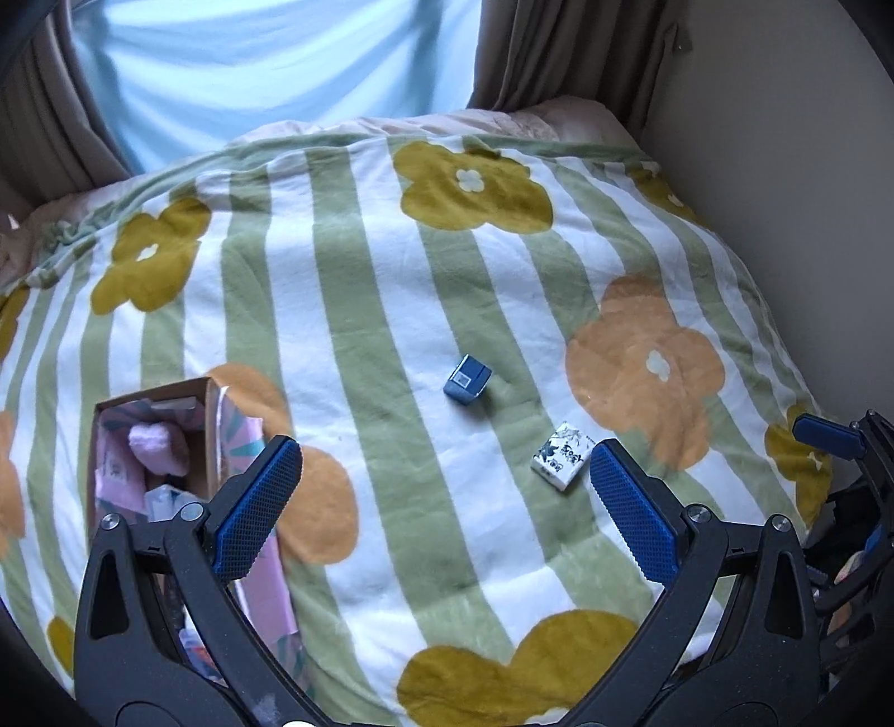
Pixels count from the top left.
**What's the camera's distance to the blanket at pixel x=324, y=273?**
About 40.1 centimetres.

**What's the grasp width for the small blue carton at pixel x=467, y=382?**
About 3.5 centimetres.

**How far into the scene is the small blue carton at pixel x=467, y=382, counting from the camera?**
About 35.0 centimetres.

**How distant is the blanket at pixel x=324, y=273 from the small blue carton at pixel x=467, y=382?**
About 21.9 centimetres.

